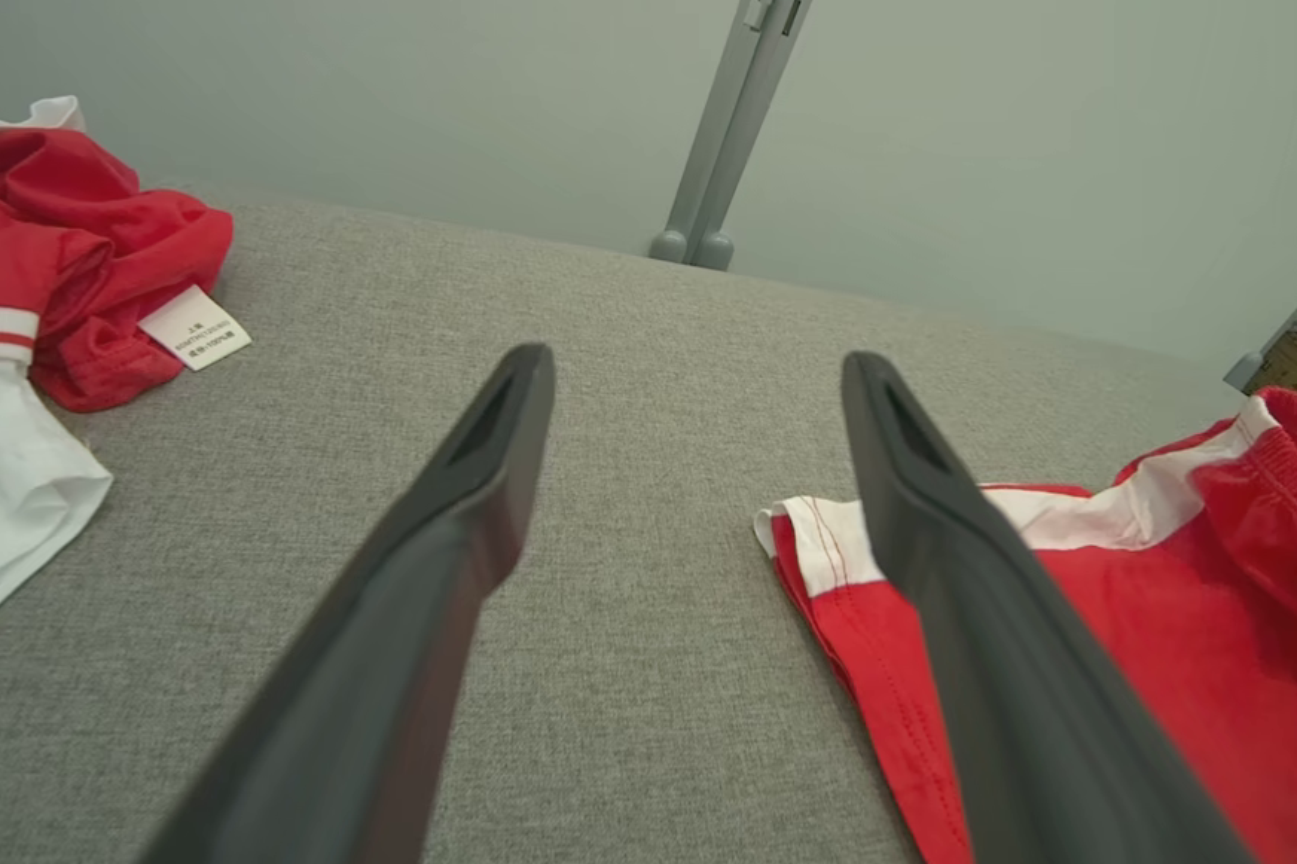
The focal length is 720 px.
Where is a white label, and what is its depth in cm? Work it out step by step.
Position in the image: (197, 330)
Endpoints: (167, 303), (222, 358)
Apparent size = sqrt((222 - 167)^2 + (358 - 303)^2) = 78 px
True size: about 2.8 cm
Distance = focal length * true size / apparent size = 720 * 2.8 / 78 = 25.8 cm
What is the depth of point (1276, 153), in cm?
82.9
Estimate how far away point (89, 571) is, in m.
0.179
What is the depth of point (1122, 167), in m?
0.805
